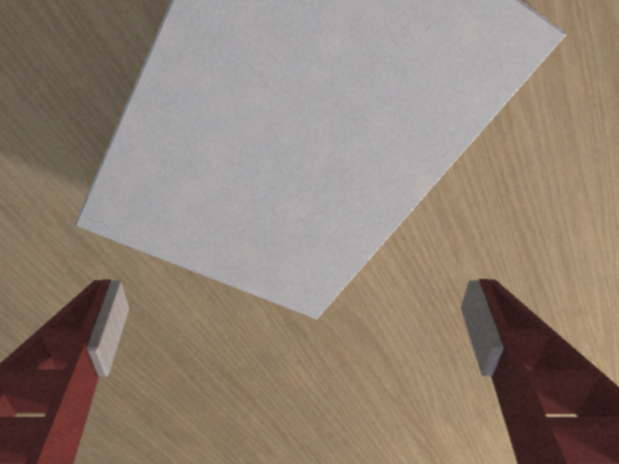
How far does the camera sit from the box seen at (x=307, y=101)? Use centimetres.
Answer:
About 17.7 cm.
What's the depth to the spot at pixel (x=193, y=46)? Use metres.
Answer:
The depth is 0.164 m.
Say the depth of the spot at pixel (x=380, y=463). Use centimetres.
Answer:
The spot at pixel (x=380, y=463) sits about 37.7 cm away.
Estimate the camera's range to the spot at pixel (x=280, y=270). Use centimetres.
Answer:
Roughly 22.3 cm.
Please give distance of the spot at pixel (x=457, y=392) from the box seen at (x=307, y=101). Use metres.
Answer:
That's roughly 0.226 m.
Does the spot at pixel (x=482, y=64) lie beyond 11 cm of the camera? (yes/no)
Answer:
Yes
